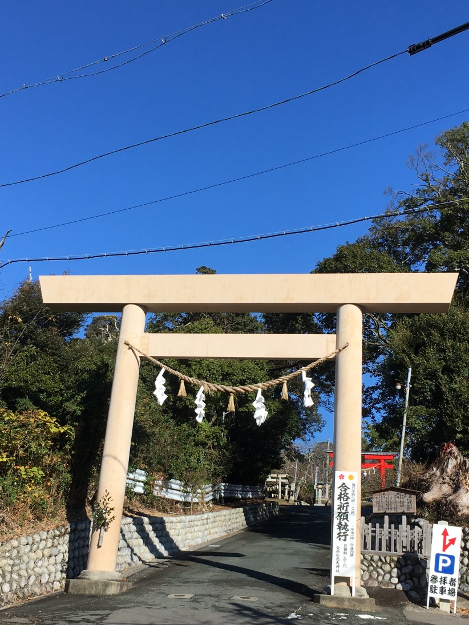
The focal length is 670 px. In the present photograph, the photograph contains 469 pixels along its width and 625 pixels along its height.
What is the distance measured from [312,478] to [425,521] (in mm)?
47300

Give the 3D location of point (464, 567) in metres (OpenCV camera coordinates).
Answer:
(5.03, 5.57, 14.30)

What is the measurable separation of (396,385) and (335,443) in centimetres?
965

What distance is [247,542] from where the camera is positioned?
21479 mm

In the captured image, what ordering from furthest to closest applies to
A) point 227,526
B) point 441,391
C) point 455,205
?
1. point 455,205
2. point 227,526
3. point 441,391

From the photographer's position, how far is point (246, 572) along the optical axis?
48.8ft

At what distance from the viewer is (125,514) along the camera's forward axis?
18.0m

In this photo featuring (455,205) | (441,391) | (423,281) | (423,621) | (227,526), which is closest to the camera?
(423,621)

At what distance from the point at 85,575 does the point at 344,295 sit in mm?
7519

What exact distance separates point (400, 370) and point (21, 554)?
14.2 metres

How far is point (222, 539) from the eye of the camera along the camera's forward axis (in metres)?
22.8

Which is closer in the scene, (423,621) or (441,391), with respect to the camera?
(423,621)

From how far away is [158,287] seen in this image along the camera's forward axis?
14.3m

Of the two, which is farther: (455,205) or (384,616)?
(455,205)

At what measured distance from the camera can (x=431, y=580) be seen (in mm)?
12307

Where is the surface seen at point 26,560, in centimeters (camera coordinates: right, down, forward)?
(-386, 460, 1213)

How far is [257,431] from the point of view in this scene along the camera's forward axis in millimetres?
30327

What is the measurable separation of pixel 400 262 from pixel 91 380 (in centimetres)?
1832

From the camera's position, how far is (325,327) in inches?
1186

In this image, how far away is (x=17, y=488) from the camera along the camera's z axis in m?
13.2

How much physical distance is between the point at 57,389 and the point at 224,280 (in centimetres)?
630

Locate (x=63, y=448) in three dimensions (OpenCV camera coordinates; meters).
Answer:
(-4.11, 3.27, 15.87)

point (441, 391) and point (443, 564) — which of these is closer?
point (443, 564)
